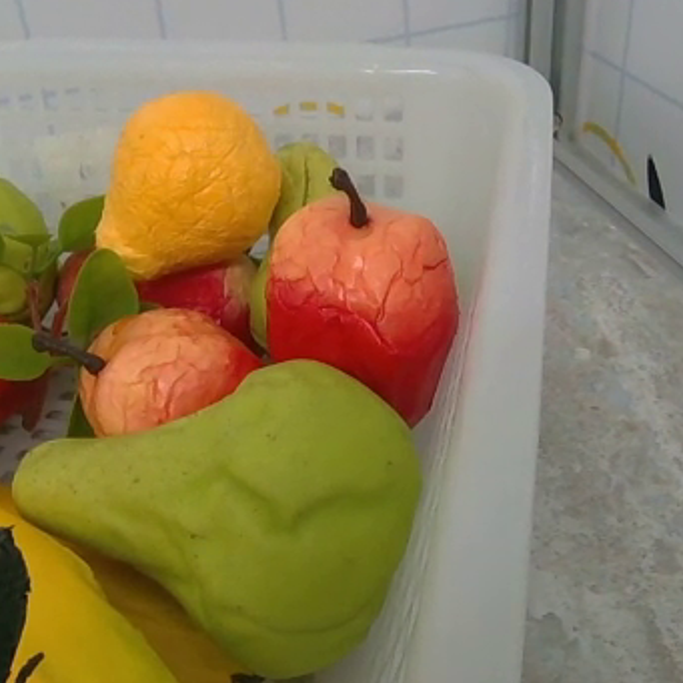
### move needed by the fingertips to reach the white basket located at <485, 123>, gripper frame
right 0.027 metres, up 0.007 metres, forward 0.188 metres

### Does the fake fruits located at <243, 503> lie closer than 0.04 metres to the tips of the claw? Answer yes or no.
no

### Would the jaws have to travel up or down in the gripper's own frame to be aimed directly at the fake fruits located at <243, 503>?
down

